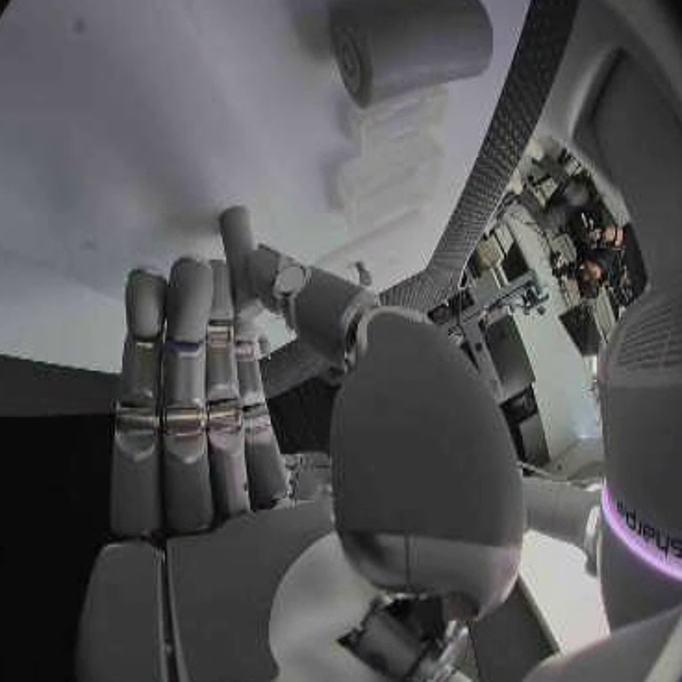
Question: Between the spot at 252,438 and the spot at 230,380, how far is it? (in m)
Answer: Approximately 0.024 m.

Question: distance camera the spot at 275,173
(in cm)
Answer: Estimated at 12.2 cm.

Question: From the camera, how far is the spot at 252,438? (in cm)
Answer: Estimated at 9.9 cm.

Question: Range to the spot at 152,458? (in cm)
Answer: Around 6.2 cm.

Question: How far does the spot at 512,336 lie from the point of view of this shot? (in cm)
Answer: About 118.8 cm.

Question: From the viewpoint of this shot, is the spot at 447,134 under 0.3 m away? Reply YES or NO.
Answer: YES.

